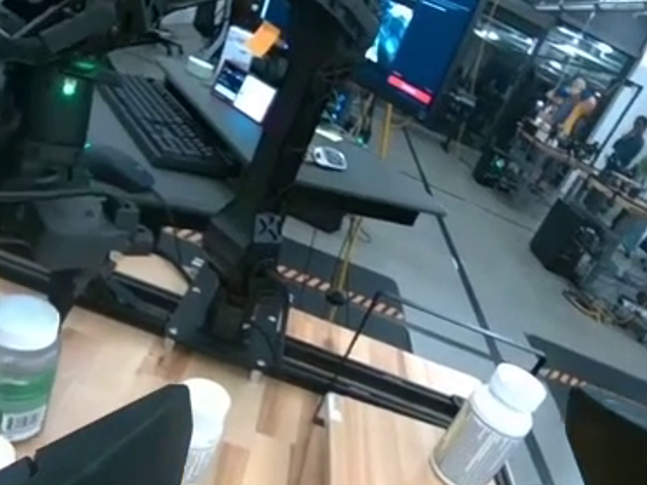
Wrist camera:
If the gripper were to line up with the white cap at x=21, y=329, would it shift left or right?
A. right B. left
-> B
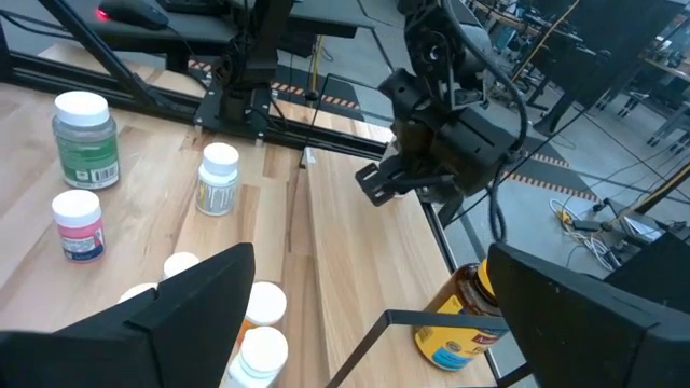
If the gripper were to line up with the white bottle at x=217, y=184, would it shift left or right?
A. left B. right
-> A
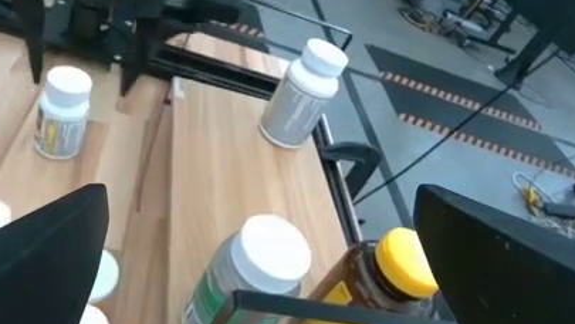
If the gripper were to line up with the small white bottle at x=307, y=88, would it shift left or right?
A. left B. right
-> B
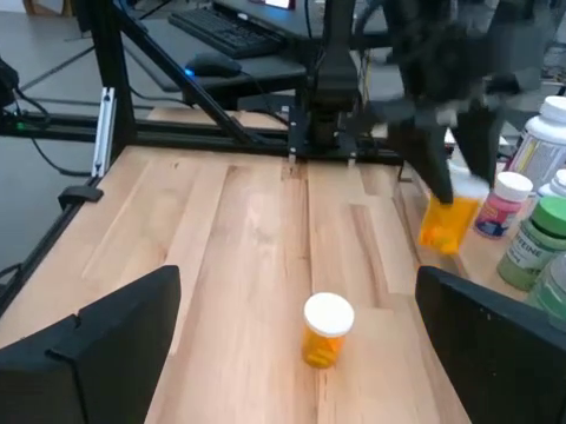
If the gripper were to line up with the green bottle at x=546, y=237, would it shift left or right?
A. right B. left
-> A
